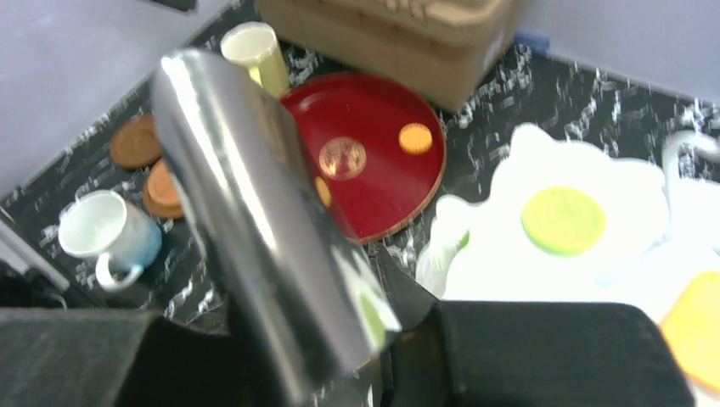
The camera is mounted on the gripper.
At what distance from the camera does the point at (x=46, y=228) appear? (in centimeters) 56.8 cm
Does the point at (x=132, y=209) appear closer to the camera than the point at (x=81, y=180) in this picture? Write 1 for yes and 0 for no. 1
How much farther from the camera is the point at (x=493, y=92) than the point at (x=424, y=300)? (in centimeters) 49.9 cm
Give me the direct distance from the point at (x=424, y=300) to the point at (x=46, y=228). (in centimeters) 69.9 cm
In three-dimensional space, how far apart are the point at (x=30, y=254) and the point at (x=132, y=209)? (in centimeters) 22.8 cm
